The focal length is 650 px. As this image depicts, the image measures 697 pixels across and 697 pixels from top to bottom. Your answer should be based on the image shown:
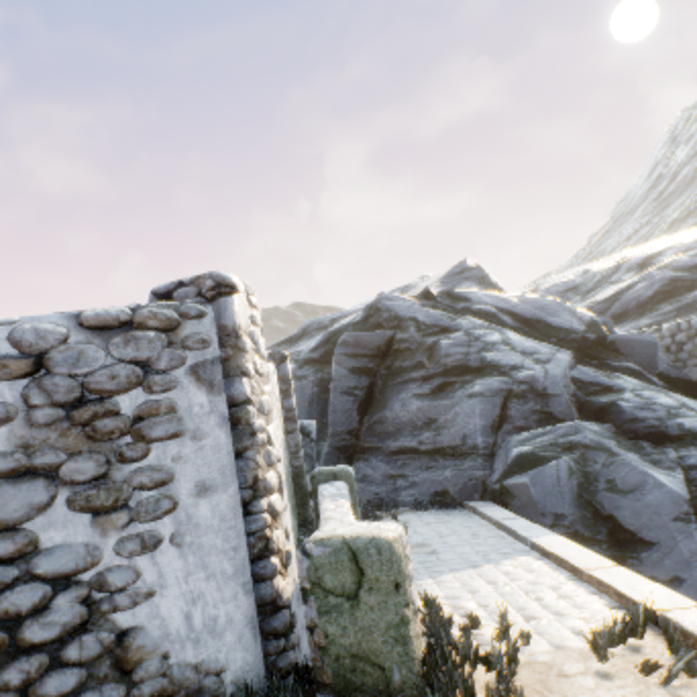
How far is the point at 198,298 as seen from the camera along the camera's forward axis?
4.75m

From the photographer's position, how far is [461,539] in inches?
376

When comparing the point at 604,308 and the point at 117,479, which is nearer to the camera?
the point at 117,479

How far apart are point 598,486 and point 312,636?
317 inches

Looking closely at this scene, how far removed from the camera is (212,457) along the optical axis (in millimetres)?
4516

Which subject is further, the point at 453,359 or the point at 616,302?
the point at 616,302

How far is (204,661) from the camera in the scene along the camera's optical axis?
4.22 m

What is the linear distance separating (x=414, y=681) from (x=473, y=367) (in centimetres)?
938

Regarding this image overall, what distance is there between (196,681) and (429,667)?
1.62 metres

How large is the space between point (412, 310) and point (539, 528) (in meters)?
7.03

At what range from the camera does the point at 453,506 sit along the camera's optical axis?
12329 mm

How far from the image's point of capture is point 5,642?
137 inches

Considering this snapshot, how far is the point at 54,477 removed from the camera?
3.84 metres

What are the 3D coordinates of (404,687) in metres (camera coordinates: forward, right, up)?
(4.29, 0.36, -2.28)

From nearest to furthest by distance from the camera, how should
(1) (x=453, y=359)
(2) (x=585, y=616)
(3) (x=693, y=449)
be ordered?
(2) (x=585, y=616) → (3) (x=693, y=449) → (1) (x=453, y=359)

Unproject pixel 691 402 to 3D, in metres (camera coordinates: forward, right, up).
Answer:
(13.34, 6.30, -1.11)

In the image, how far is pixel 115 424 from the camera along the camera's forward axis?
163 inches

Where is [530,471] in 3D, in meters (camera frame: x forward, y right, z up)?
(11.05, 2.88, -2.06)

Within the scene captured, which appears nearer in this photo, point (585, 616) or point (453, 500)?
point (585, 616)

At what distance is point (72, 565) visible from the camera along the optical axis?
3.81m

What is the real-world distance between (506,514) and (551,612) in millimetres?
4378

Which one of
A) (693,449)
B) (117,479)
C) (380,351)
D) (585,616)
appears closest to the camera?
(117,479)

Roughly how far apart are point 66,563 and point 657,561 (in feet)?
31.4
